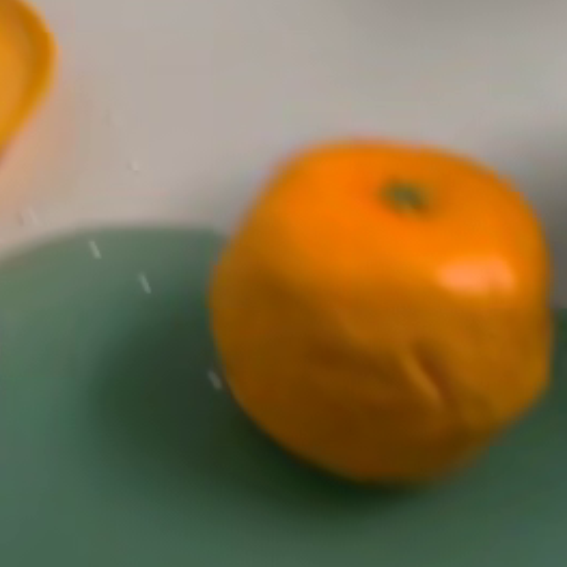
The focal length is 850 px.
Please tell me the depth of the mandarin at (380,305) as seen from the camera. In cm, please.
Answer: 15.0 cm
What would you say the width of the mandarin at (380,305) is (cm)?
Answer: 6.5 cm
